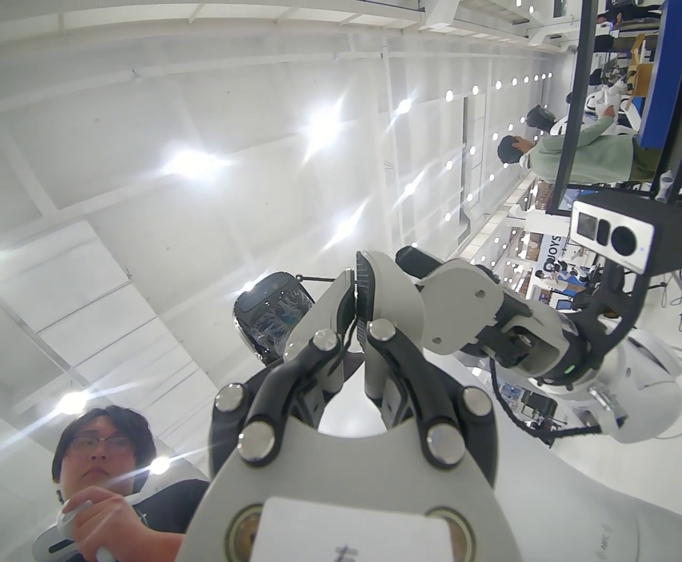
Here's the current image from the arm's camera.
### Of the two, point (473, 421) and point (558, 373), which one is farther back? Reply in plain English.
I think point (558, 373).

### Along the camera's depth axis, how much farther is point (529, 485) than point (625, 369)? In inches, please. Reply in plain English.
Around 4.9 in deeper.

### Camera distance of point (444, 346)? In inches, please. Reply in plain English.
It's 7.2 in away.

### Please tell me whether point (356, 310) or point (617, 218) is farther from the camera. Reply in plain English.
Point (617, 218) lies farther out.

